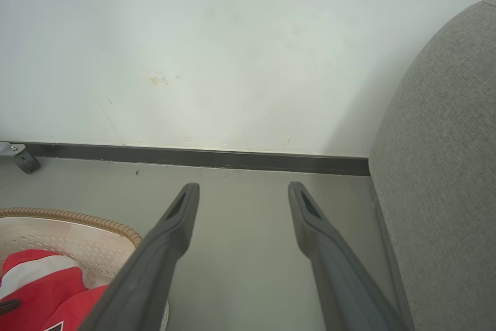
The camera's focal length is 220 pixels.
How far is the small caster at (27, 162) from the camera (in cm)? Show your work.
Physical size ≈ 5.5 cm
Endpoints: (19, 153), (34, 171)
Size in pixels = √((34 − 19)² + (171 − 153)²) = 23 px
Depth = focal length × physical size ÷ size in pixels = 220 × 5.5 ÷ 23 = 52.6 cm
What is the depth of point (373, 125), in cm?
38.3
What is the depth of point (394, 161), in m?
0.26
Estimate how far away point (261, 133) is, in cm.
43.5
